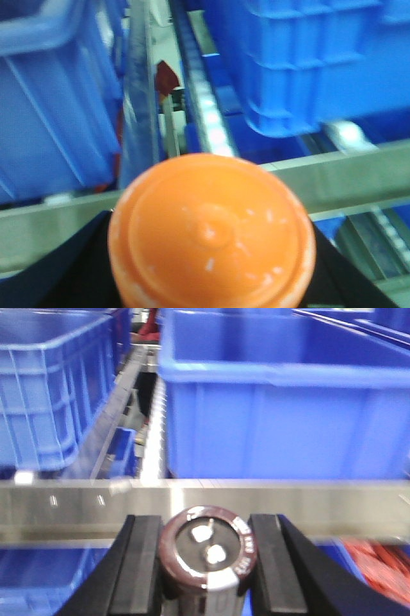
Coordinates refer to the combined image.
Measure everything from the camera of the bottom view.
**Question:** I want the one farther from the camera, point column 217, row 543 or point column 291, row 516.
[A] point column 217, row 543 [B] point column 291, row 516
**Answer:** [B]

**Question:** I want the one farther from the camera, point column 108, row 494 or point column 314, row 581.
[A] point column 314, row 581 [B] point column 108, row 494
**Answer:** [B]

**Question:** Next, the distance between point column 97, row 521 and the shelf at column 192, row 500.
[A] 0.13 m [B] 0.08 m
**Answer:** [A]

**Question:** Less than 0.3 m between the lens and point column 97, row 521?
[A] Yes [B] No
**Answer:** [B]

